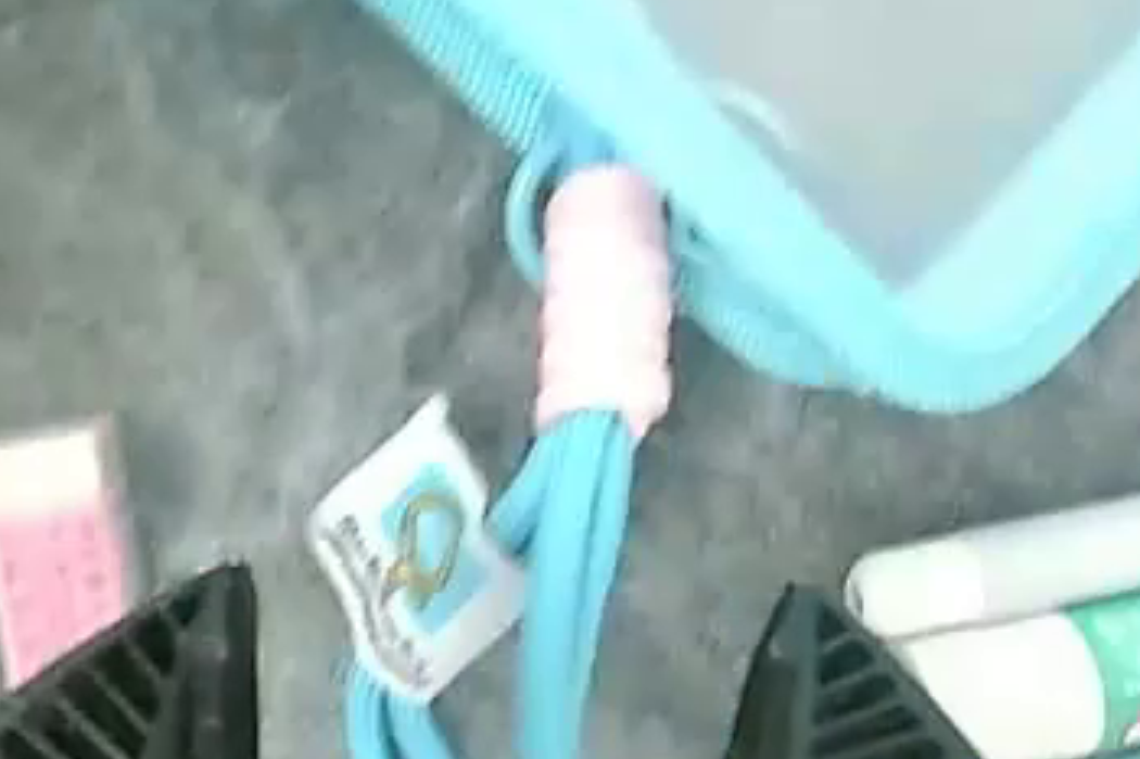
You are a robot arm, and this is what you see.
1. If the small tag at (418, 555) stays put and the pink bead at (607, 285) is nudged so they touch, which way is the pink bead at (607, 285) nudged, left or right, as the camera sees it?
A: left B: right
A: left
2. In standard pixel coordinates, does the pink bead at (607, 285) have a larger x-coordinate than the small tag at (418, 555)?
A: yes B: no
A: yes
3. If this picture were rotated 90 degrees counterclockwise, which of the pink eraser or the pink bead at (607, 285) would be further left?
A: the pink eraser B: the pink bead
B: the pink bead
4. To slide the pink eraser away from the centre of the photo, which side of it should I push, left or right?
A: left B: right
B: right
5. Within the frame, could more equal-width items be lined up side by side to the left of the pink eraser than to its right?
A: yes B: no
B: no
